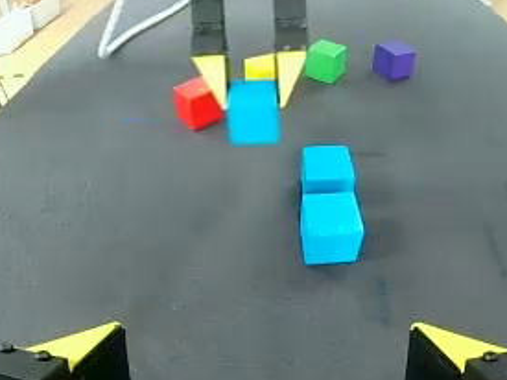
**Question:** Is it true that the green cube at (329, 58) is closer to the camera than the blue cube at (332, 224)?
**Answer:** no

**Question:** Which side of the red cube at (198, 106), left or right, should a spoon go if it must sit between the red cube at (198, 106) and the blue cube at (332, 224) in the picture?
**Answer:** right

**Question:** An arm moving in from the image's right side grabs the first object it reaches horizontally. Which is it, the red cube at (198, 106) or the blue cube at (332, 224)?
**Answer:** the blue cube

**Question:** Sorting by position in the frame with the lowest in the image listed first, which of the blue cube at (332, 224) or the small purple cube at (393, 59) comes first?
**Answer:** the blue cube

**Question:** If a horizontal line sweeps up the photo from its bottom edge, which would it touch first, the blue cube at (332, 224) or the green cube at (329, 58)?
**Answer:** the blue cube

